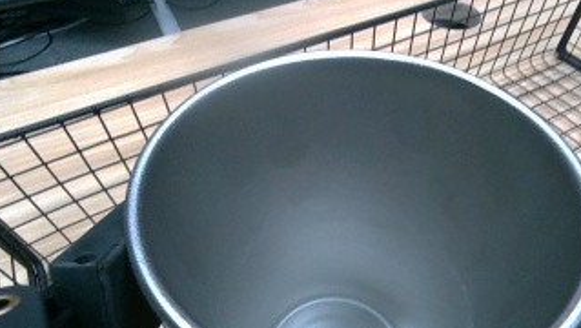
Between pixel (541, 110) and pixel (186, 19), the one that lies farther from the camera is pixel (186, 19).
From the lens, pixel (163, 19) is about 155 centimetres away.
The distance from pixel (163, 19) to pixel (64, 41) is 38 centimetres.
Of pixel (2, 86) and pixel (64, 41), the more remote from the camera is pixel (64, 41).
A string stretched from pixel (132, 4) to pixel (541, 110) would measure 180 centimetres.
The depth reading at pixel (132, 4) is 172 centimetres.
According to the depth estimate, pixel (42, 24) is 163 centimetres from the camera.
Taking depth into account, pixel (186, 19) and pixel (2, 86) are 143 centimetres apart.
